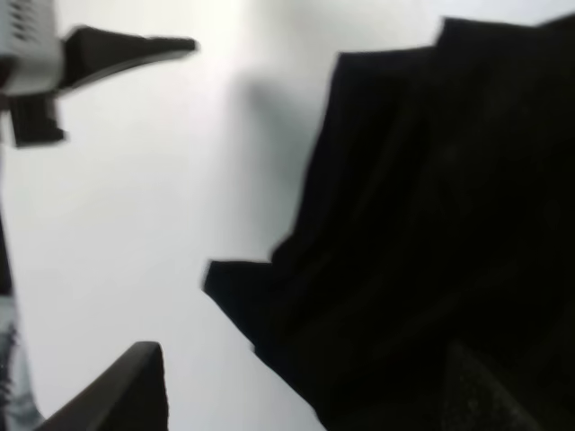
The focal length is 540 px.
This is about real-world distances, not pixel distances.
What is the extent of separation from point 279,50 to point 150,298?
17.1 centimetres

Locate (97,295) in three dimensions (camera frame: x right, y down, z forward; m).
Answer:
(-0.136, 0.056, 0.394)

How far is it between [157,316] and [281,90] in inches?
6.20

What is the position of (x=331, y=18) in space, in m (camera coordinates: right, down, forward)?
(0.021, -0.091, 0.248)

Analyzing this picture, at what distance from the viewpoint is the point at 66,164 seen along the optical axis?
0.461m

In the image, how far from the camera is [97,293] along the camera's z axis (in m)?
0.395

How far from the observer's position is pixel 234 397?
270mm

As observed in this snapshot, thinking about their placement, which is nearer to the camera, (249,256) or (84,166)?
(249,256)

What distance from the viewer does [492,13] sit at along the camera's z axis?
0.190m

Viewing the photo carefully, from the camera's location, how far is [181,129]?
13.19 inches

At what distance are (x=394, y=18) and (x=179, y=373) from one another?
8.51 inches

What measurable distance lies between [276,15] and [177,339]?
186mm

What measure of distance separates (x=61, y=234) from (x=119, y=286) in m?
0.115

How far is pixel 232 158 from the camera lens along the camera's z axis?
29.4 cm

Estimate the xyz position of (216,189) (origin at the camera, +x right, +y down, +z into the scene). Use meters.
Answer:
(-0.039, -0.016, 0.302)

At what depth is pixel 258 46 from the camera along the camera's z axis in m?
0.286

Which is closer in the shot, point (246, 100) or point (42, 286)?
point (246, 100)

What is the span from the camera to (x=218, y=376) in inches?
11.04

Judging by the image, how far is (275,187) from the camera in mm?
264

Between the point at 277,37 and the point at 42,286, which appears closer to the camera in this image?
the point at 277,37

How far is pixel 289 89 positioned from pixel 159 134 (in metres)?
0.122
